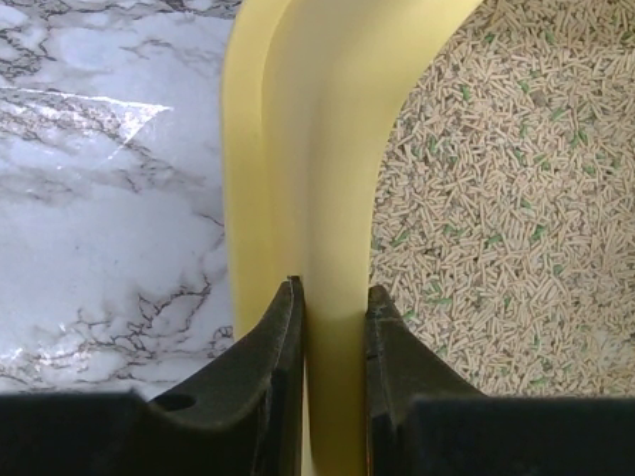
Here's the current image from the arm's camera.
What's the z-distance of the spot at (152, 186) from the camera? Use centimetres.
The camera is 24.3 centimetres from the spot at (152, 186).

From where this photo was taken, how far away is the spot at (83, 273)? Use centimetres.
Somewhere near 24.1 centimetres.

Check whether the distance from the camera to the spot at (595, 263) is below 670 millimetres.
yes

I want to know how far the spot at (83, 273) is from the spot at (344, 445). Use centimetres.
Just about 16.0 centimetres.

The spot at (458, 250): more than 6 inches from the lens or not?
yes

